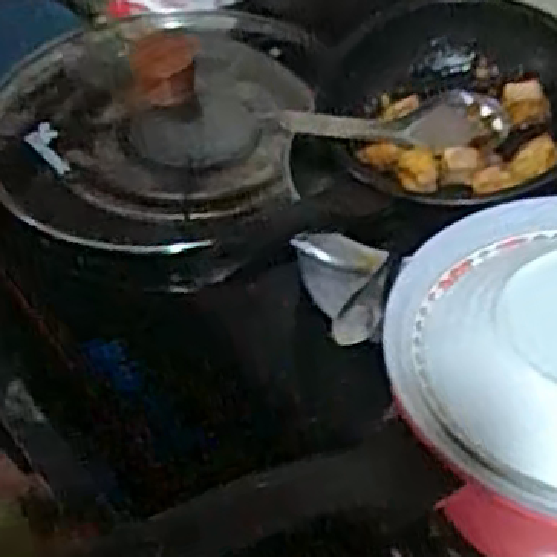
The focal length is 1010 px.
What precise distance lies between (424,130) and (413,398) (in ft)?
0.809

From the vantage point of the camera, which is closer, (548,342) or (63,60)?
(548,342)

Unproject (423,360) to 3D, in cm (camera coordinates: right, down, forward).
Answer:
(6.7, 3.8, 46.0)

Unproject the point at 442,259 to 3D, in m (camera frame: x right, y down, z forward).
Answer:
(0.084, -0.010, 0.511)

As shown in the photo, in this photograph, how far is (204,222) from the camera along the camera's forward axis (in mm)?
725

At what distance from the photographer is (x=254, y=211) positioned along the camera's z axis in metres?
0.711

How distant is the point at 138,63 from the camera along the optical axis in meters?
0.835

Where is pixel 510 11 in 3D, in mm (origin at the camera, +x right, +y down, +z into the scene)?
(149, -171, 645)

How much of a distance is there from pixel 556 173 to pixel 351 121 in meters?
0.130

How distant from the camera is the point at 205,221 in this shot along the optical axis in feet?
2.377

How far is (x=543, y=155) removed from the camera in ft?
1.953

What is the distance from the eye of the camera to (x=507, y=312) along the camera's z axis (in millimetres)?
453

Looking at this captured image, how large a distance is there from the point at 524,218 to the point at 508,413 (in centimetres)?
13.7

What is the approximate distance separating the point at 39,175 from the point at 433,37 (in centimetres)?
31.8

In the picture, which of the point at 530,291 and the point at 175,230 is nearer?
the point at 530,291

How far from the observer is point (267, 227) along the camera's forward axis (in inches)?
27.87

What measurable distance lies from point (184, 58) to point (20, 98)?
141 mm

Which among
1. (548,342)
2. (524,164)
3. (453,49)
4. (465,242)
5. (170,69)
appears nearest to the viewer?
(548,342)

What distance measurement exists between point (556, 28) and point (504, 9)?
0.118 feet

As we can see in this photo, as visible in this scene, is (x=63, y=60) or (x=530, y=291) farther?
(x=63, y=60)

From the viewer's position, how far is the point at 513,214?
528mm

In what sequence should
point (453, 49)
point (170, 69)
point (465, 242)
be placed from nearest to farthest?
point (465, 242), point (453, 49), point (170, 69)

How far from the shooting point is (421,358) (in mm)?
461
